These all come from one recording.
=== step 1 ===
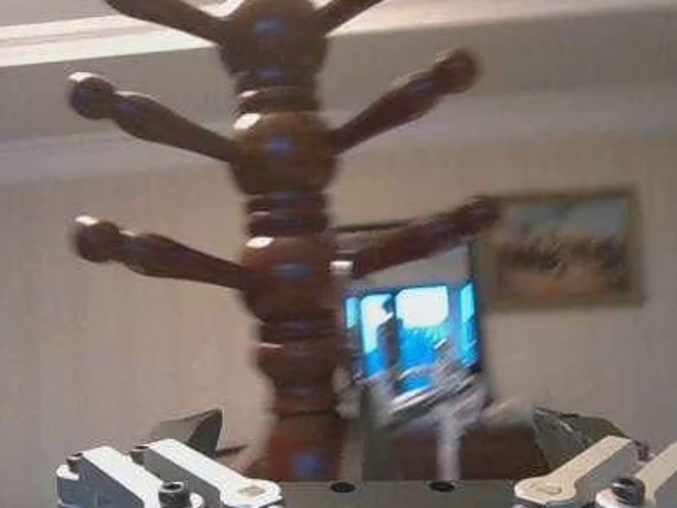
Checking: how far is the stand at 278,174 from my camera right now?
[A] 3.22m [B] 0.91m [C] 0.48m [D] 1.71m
[C]
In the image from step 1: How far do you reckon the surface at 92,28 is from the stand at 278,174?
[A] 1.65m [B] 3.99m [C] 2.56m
[C]
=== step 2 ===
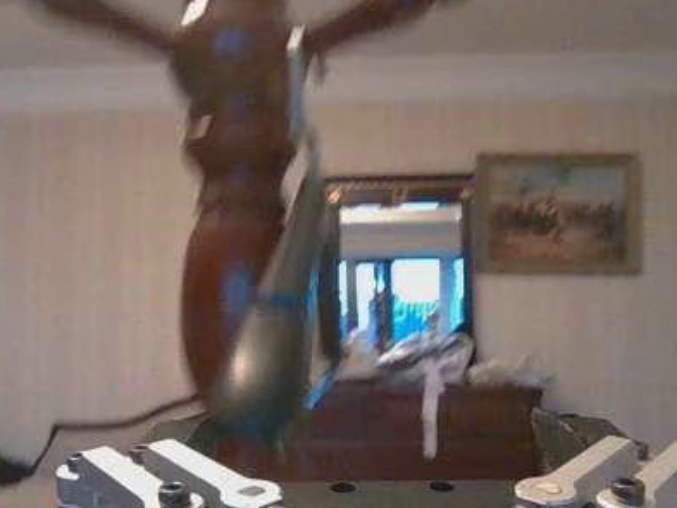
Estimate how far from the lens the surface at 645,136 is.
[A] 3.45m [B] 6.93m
[A]
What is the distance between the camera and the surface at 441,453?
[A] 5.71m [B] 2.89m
[B]
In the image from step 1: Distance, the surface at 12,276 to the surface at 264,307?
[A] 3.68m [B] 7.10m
[A]
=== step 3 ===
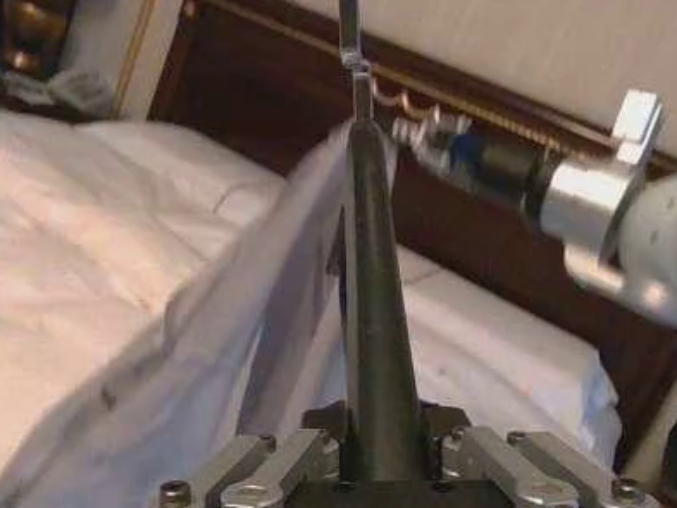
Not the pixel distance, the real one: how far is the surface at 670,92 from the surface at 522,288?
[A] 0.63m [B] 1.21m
[A]
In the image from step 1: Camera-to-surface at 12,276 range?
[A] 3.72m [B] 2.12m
[A]
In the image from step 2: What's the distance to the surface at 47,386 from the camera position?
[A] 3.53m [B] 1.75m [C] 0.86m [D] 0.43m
[A]
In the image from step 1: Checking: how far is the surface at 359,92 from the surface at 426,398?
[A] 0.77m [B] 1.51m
[B]
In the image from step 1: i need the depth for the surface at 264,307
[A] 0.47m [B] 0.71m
[A]
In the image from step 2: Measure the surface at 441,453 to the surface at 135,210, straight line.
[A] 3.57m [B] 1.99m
[B]
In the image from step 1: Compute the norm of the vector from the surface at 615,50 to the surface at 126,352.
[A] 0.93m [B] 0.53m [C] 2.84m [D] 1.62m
[C]
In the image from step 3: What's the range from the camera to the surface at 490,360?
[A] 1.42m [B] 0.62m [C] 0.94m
[A]
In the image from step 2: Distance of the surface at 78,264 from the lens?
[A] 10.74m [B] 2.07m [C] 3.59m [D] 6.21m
[C]
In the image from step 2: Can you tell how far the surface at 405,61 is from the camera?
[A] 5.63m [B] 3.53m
[B]
